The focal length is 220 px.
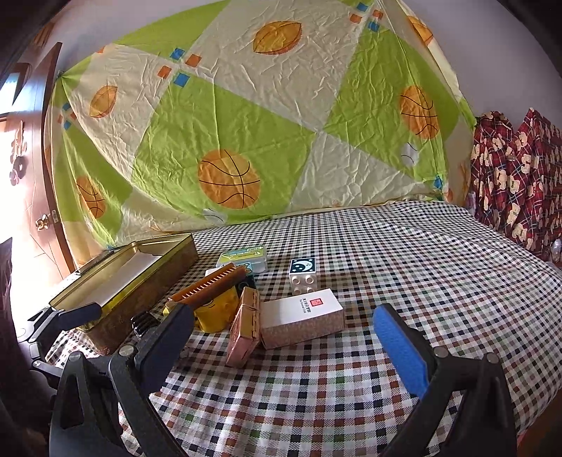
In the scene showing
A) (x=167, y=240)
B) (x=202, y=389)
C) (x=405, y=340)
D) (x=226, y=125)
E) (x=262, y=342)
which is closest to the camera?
(x=405, y=340)

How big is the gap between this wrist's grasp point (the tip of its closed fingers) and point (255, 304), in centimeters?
7.2

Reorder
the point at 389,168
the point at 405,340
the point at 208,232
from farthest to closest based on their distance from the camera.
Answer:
the point at 208,232 > the point at 389,168 > the point at 405,340

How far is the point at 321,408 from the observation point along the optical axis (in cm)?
11.7

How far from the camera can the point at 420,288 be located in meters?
0.216

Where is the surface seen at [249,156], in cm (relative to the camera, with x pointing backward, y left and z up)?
(-48.4, 8.2, 20.5)

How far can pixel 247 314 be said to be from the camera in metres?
0.174

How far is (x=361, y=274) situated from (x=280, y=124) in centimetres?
38.7

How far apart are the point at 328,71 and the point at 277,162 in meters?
0.279

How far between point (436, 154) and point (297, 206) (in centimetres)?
42.8

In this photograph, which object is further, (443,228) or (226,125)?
(226,125)

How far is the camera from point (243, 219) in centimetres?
56.0

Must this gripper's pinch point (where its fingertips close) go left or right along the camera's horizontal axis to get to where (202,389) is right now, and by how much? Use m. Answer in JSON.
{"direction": "left", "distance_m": 0.068}

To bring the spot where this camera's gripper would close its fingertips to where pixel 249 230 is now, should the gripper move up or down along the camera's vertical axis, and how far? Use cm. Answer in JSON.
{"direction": "up", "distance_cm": 6.3}

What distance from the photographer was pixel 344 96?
0.429m

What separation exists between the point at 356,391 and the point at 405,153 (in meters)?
0.558

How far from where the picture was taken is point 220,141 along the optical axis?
1.536ft

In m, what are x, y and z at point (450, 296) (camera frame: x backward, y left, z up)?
(-0.186, -0.190, -0.062)

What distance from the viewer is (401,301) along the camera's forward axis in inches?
8.09

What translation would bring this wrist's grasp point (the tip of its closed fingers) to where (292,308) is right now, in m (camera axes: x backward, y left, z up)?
(-0.063, -0.007, -0.024)

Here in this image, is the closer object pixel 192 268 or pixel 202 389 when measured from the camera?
pixel 202 389

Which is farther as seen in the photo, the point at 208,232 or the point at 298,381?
the point at 208,232

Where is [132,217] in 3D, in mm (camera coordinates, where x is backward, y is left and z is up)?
(-550, 468, 78)

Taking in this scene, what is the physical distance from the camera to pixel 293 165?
494 mm

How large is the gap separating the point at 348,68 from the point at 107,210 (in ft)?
2.711

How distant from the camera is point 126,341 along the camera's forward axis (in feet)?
0.632

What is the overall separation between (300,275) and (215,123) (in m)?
0.429
